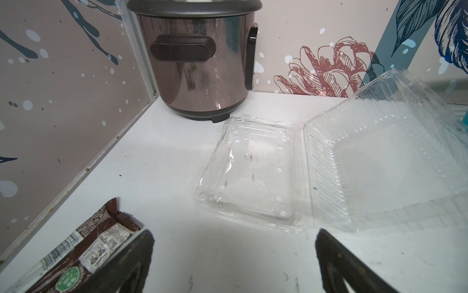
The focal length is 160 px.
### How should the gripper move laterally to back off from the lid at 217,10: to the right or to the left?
right

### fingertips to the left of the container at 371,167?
yes

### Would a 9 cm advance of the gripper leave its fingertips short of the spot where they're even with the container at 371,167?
yes

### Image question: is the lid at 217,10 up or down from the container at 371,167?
up

